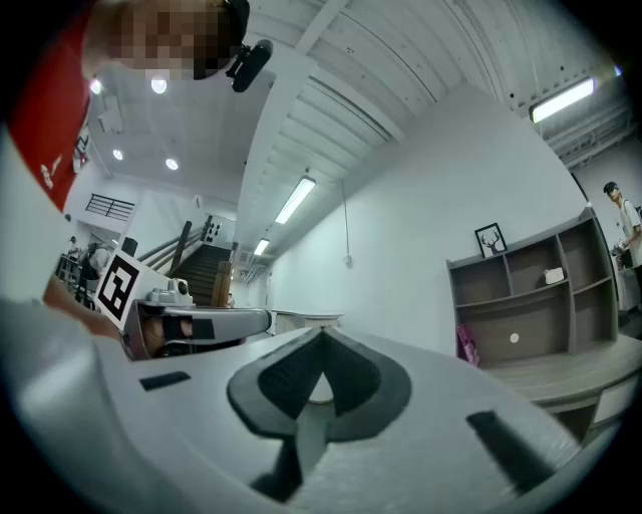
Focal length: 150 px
* **the surface at <410, 214> z-depth (m):** 1.15
* **front-most of the surface at <307, 120>, the surface at <431, 134>:** surface at <431, 134>
* **camera-to-surface at <364, 291> distance (m):** 1.40
* **the surface at <242, 252> distance to camera (m):** 4.70
* **depth diff the surface at <343, 189> - the surface at <402, 251> (m):** 0.98
